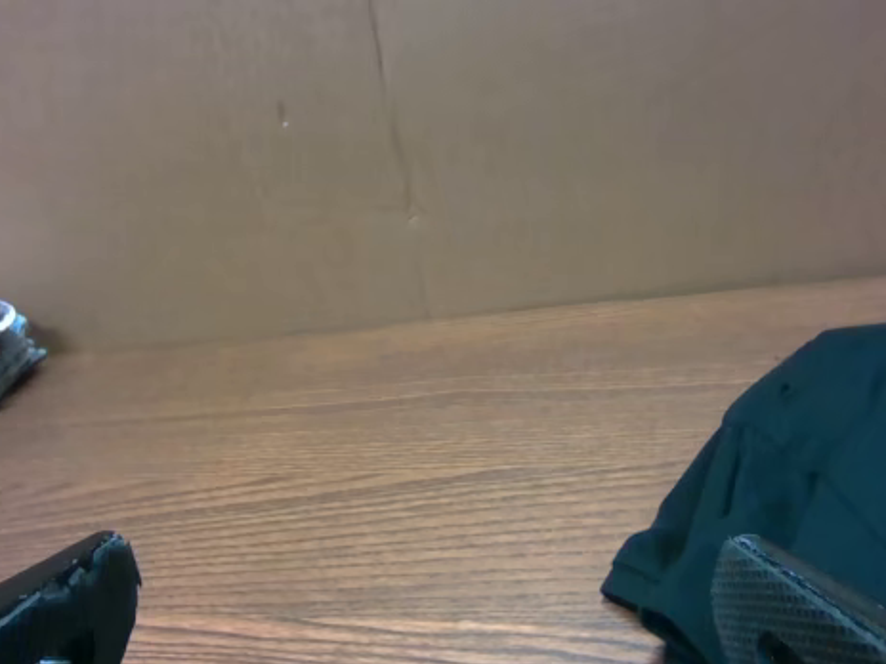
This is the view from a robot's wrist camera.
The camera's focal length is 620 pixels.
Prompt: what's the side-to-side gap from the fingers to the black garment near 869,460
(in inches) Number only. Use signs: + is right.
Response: 9.0

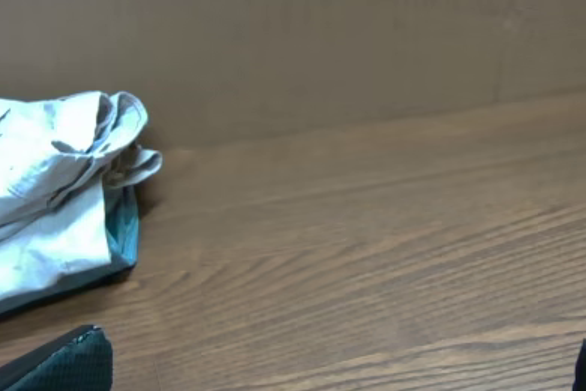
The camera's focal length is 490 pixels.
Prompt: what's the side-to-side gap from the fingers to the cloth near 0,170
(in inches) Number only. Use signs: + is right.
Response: -9.0

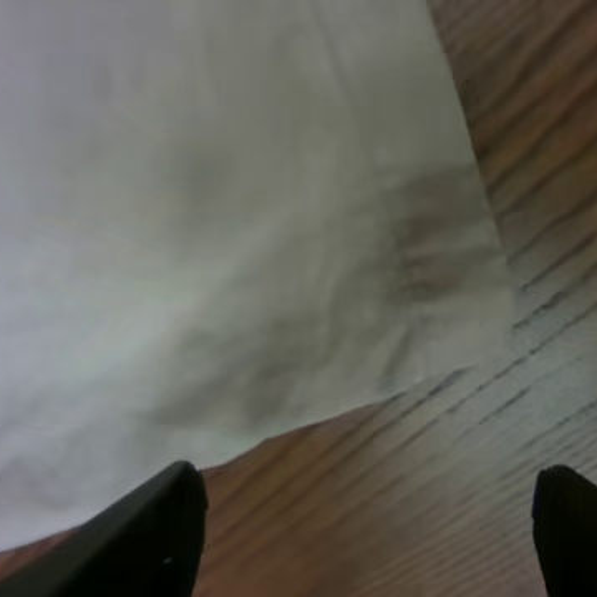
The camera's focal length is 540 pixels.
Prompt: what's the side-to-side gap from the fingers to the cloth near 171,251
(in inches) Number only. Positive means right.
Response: -2.3

